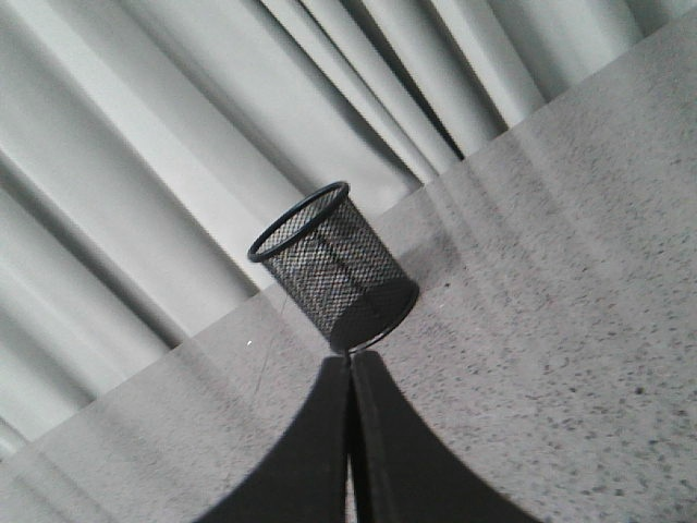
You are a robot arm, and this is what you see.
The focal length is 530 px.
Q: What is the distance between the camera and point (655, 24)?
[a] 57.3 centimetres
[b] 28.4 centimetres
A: a
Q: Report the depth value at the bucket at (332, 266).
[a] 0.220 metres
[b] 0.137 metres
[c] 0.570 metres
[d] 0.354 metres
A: d
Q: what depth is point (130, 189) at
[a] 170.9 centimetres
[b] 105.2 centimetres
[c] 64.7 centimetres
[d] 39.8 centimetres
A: c
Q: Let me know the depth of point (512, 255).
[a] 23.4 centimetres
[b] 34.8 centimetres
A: b
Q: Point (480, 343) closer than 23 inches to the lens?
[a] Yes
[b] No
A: a
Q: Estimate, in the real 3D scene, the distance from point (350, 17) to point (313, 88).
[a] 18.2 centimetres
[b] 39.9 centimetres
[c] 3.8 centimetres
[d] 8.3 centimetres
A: d
